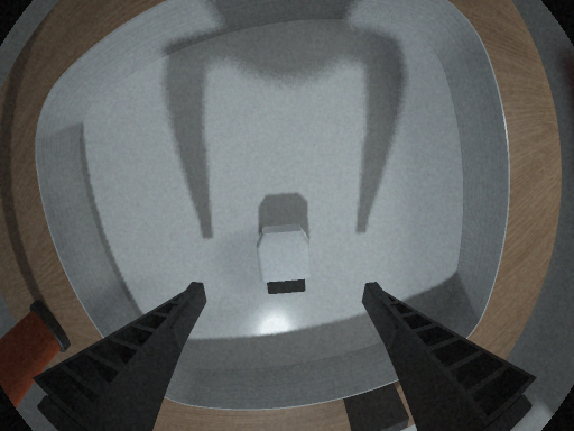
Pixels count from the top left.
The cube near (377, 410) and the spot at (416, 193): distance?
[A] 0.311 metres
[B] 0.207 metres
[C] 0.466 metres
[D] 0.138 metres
[B] 0.207 metres
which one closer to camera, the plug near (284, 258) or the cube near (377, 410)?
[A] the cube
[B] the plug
[B] the plug
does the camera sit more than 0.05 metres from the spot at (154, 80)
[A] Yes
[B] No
[A] Yes
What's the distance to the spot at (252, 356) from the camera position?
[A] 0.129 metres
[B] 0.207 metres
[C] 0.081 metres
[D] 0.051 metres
[A] 0.129 metres
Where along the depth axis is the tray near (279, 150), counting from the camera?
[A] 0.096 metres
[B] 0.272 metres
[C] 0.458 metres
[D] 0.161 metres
[A] 0.096 metres
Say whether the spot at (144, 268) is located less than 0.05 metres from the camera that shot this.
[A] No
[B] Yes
[A] No
